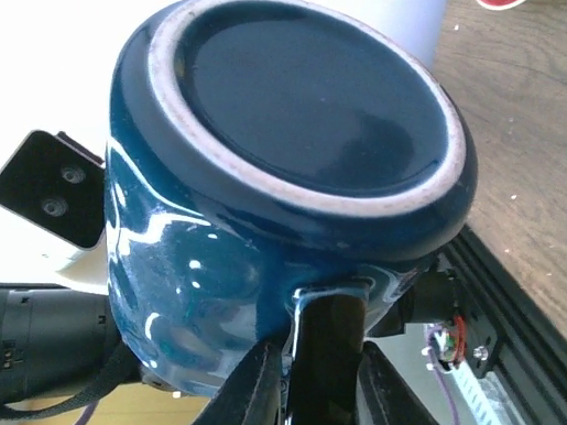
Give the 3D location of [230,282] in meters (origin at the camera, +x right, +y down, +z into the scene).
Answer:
(-0.010, 0.013, 0.082)

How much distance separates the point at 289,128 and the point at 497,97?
1.450ft

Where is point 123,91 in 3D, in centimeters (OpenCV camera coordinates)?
(-3.1, -2.3, 8.4)

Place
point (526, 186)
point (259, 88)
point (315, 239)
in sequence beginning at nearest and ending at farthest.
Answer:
point (315, 239) → point (259, 88) → point (526, 186)

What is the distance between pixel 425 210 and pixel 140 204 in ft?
0.173

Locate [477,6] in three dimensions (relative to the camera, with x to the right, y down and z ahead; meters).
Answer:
(0.231, -0.246, 0.494)

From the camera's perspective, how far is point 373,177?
0.085m

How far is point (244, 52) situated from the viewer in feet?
0.328

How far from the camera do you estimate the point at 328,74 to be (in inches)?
4.07

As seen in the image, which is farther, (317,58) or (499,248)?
(499,248)

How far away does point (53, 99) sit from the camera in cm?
66.2

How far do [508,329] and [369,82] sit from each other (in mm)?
397

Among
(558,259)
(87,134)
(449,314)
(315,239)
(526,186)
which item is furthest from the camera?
(87,134)

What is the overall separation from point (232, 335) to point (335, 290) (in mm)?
31

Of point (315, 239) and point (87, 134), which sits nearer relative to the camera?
point (315, 239)

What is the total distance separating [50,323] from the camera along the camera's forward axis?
0.726 ft

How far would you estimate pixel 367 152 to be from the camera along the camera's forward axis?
90 mm

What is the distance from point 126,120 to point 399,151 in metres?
0.055

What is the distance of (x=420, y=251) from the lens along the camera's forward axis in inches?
3.18

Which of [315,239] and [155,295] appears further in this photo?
[155,295]

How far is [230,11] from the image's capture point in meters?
0.105

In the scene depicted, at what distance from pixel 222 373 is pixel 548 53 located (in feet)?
1.342

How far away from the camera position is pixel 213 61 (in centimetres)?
9.5
